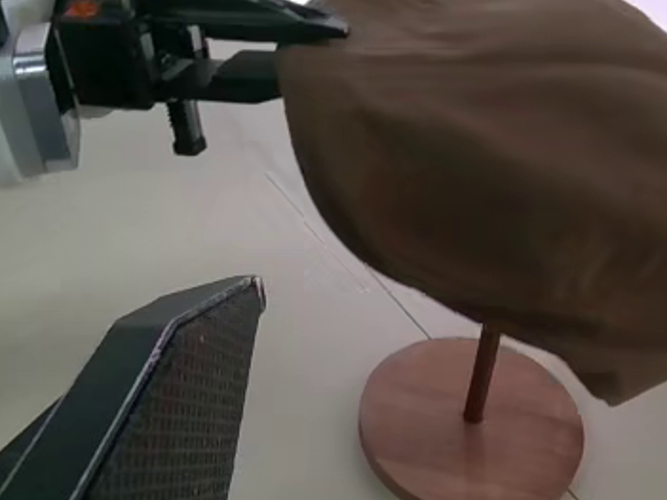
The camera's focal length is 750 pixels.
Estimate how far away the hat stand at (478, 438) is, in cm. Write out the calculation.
Physical size ≈ 14.0 cm
Edge pixels: (382, 364), (557, 498)
Size in the image = √((557 − 382)² + (498 − 364)²) = 220 px
Depth = focal length × physical size ÷ size in the image = 750 × 14.0 ÷ 220 = 47.7 cm
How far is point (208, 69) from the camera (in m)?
0.314
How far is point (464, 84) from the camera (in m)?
0.293
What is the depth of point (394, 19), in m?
0.330
